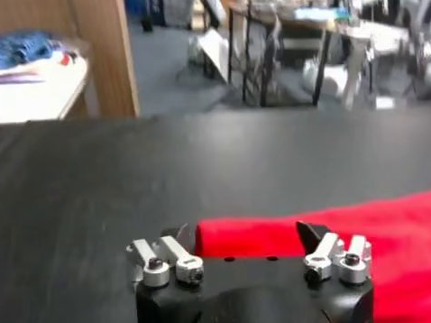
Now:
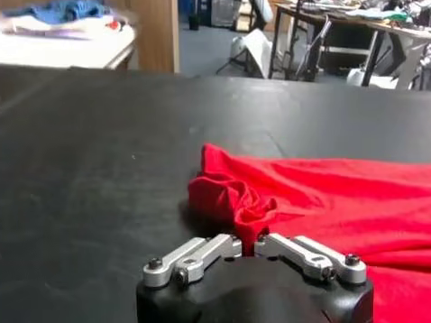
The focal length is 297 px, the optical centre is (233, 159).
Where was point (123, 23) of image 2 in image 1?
[74, 56]
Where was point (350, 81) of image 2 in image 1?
[306, 76]
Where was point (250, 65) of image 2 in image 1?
[209, 67]
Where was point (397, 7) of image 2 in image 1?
[341, 3]
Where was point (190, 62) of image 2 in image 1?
[148, 68]
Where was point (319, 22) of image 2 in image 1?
[270, 24]
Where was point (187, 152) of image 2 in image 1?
[152, 212]
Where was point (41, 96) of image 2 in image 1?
[3, 163]
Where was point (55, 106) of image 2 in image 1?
[20, 174]
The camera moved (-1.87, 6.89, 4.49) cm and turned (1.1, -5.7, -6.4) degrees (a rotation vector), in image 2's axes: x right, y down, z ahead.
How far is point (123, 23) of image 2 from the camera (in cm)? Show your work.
In image 1: (74, 56)
Lens distortion: small
With the camera's turn undone = (74, 56) rotated by (-1.1, 5.7, 6.4) degrees = (122, 52)
Shift in y = 52 - 23 = 29 px
Pixels from centre = 52 - 159 = -107 px
Depth = (focal length · move down - pixels from centre · move ahead) / shift = (297 · 6.89 - (-107) · 4.49) / 29 = (2046.33 - (-480.43)) / 29 = 2526.76 / 29 = 87.1 cm
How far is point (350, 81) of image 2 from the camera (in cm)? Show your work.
In image 1: (306, 76)
Lens distortion: small
With the camera's turn undone = (306, 76) rotated by (-1.1, 5.7, 6.4) degrees = (347, 90)
Shift in y = 90 - 81 = 9 px, too small to triangulate
Depth ≈ 293.6 cm
